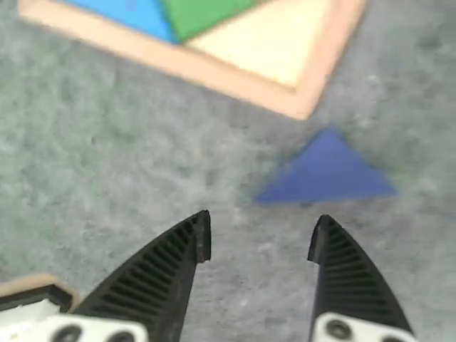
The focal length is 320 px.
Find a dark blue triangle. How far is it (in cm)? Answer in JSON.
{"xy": [323, 174], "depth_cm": 15.7}
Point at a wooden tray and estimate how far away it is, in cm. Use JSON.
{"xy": [228, 81], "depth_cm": 13.8}
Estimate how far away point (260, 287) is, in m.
0.183
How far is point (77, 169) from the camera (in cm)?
15.4
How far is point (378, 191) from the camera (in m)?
0.161
